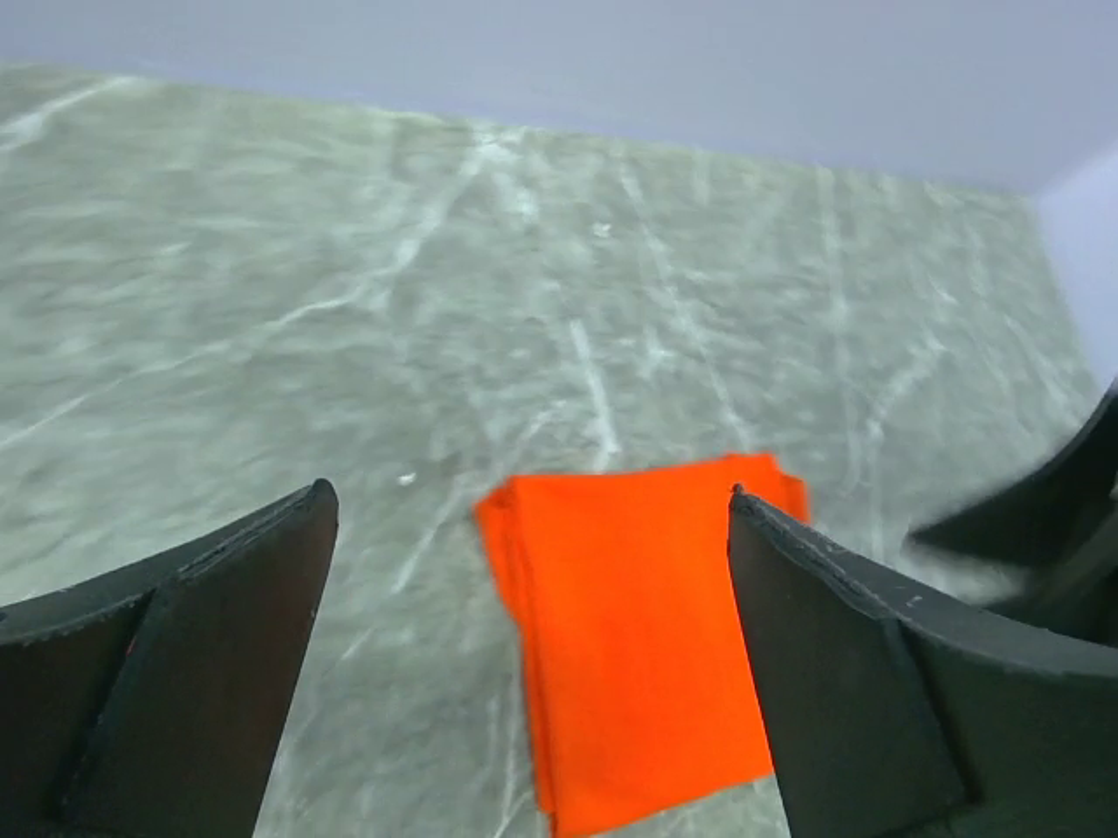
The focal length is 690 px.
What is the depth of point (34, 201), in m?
0.380
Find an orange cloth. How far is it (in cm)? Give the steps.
Location: (612, 568)
Edges: (635, 474), (704, 795)
Apparent size = sqrt((704 - 635)**2 + (795 - 474)**2) = 328 px
Physical size ~ 20.6 cm
Depth = focal length * physical size / apparent size = 690 * 20.6 / 328 = 43.3 cm
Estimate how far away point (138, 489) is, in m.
0.358
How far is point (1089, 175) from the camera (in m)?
0.778
